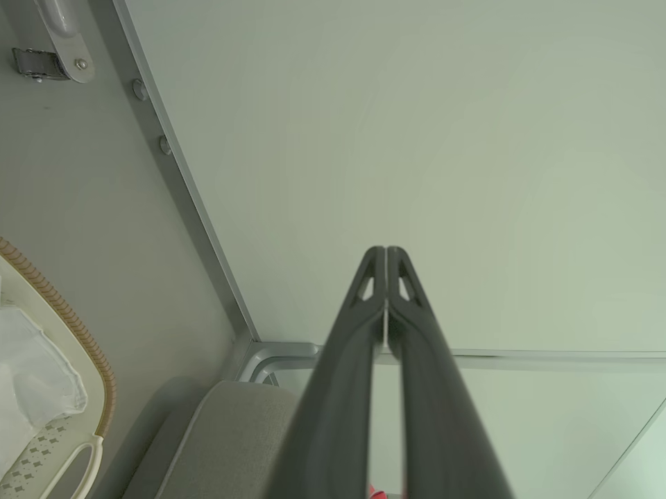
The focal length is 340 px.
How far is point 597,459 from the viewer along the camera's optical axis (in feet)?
3.18

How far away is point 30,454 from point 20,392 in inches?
2.80

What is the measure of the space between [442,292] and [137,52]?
28.32 inches

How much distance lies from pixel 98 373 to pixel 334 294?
0.47 meters

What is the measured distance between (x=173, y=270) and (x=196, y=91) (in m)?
0.37

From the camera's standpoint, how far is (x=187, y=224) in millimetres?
796

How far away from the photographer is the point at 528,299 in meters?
0.68

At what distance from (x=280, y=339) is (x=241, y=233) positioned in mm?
338

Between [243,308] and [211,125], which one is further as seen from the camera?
[243,308]

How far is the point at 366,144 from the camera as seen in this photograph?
570 millimetres

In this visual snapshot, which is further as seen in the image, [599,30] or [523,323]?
[523,323]

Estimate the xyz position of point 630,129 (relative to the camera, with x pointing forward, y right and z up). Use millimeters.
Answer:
(445, 455, 184)

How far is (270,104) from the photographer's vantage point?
56.6 centimetres

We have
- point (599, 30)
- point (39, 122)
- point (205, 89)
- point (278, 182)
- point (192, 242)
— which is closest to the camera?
point (599, 30)

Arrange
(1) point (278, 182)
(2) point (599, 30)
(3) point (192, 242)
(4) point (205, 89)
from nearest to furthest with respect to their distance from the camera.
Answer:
1. (2) point (599, 30)
2. (4) point (205, 89)
3. (1) point (278, 182)
4. (3) point (192, 242)

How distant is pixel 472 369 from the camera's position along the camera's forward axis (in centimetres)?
85.1

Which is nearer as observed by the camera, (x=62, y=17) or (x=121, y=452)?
(x=62, y=17)

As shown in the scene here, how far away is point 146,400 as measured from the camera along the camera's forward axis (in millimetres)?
677

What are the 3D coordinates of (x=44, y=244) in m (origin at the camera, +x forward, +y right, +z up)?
(0.505, -0.401, 0.008)

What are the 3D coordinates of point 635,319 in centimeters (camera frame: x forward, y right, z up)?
(65.0, 66.2, -15.7)

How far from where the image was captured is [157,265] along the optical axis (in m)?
0.71

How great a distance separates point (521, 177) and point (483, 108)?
138 mm

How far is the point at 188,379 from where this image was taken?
2.601ft
